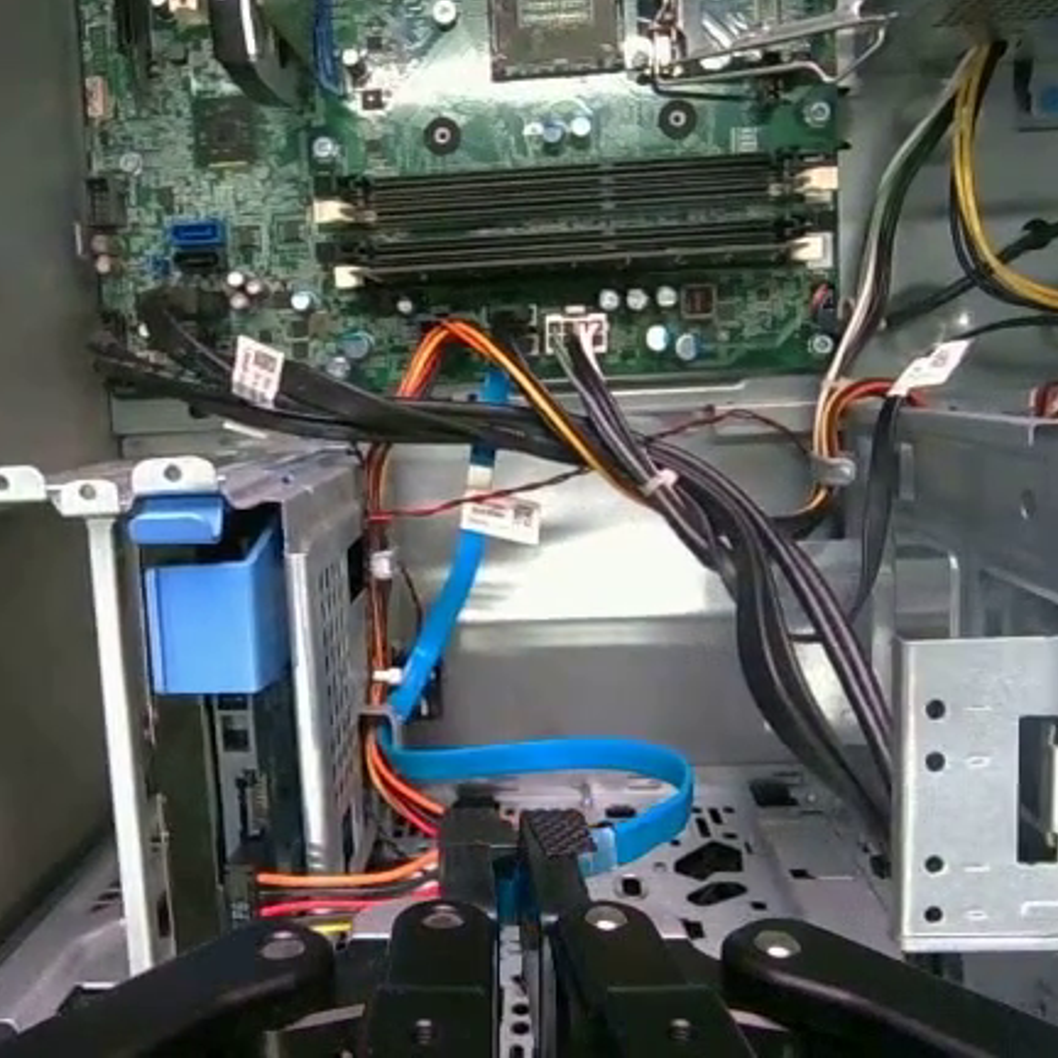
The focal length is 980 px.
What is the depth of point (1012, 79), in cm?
30.7
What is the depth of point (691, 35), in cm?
29.8
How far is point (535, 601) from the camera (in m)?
0.349
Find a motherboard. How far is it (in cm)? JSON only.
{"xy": [383, 104], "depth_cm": 31.6}
